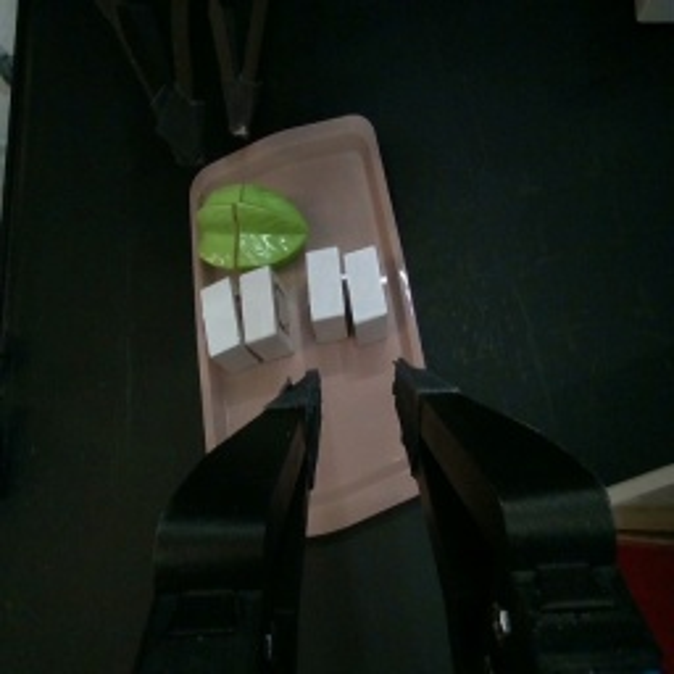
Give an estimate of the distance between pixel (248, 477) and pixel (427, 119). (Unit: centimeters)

29.1 cm

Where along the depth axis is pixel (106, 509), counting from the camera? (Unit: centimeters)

28.3 cm

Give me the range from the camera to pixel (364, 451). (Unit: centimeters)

26.5 cm

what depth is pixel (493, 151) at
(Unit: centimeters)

30.4 cm

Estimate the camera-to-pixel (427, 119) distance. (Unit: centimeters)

31.8 cm

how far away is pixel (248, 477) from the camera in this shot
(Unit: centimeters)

8.2 cm

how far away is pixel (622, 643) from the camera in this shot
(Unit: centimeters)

6.2 cm

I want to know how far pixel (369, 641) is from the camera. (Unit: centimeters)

23.9 cm

